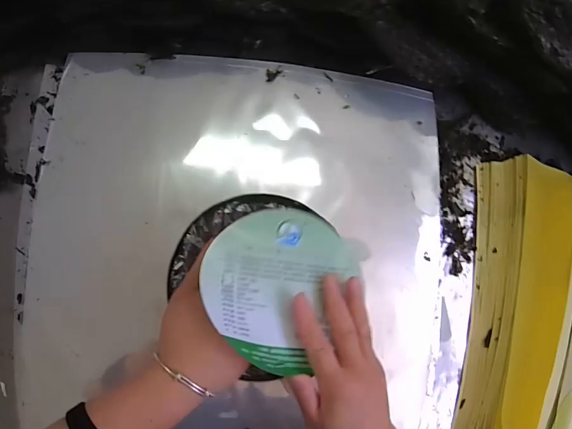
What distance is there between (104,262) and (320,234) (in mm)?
232

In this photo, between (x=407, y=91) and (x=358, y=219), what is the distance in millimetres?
192

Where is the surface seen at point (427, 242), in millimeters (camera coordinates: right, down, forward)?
(182, 36, 477)

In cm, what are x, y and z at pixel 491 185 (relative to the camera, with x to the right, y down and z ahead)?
(30.3, -4.0, 51.5)

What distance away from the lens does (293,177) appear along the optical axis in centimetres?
44.9

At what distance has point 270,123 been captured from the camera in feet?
1.47

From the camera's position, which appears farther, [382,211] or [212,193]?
[382,211]

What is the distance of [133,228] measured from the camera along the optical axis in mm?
401

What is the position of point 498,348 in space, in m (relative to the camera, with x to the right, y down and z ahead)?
(0.308, 0.187, 0.474)

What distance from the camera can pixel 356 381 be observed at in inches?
12.33

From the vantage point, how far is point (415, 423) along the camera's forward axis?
44.8 centimetres

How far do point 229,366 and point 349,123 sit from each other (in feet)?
1.04

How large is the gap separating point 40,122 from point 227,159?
24.2 centimetres

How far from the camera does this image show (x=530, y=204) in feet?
1.64

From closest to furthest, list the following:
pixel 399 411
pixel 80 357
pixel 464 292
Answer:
pixel 80 357
pixel 399 411
pixel 464 292

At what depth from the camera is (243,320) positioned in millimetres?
311

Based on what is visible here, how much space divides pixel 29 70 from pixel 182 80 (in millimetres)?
217

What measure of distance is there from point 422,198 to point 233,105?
26.3 centimetres

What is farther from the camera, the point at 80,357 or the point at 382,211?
the point at 382,211

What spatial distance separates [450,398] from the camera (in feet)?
1.54

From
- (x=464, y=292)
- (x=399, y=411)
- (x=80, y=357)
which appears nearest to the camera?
(x=80, y=357)

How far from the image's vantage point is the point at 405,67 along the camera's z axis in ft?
1.40
